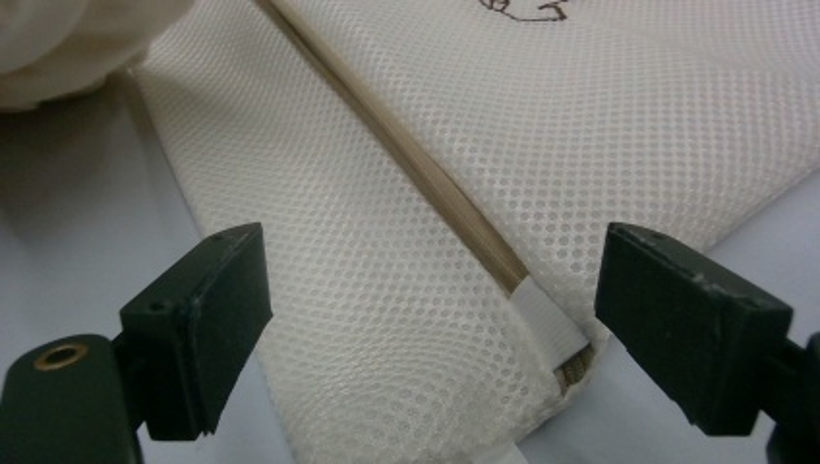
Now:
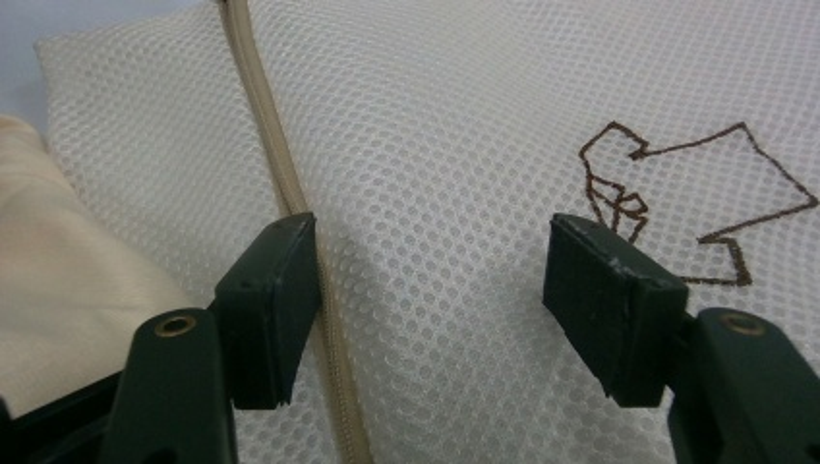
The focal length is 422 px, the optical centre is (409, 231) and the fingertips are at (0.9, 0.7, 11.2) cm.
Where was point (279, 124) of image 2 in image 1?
[292, 9]
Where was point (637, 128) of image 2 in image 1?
out of view
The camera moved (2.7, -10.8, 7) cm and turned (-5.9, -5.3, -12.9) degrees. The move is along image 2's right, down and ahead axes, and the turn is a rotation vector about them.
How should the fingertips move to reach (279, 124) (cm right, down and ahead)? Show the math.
In image 1: (292, 9)
Lens distortion: small
Without the rotation = (292, 9) rotated by (5.9, 5.3, 12.9) degrees = (386, -63)
Parallax in y = -63 - 124 = -187 px
Pixels from centre = -63 - 231 = -294 px
Depth = (focal length * move down - pixels from centre * move ahead) / parallax = (422 * (-10.8) - (-294) * 7) / (-187) = (-4557.6 - (-2058)) / (-187) = -2499.6 / (-187) = 13.4 cm
Right of the camera = (x - centre x) * depth / focal length = (279 - 409) * 13.4 / 422 = -4.1 cm
Down from the camera = (y - centre y) * depth / focal length = (124 - 231) * 13.4 / 422 = -3.4 cm
Offset = (right, down, depth) - fingertips = (-4.1, -3.4, 13.4) - (0.9, 0.7, 11.2) = (-5.0, -4.1, 2.2) cm
If I closed now, would that point be between the fingertips? no
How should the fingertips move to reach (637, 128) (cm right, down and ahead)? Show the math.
In image 1: out of view, so can't triangulate
Depth by eye: about 14.1 cm
Right of the camera = (x - centre x) * depth / focal length = (637 - 409) * 14.1 / 422 = 7.6 cm
Down from the camera = (y - centre y) * depth / focal length = (128 - 231) * 14.1 / 422 = -3.4 cm
Offset = (right, down, depth) - fingertips = (7.6, -3.4, 14.1) - (0.9, 0.7, 11.2) = (6.7, -4.1, 2.9) cm
If I closed now, would that point be between the fingertips? no
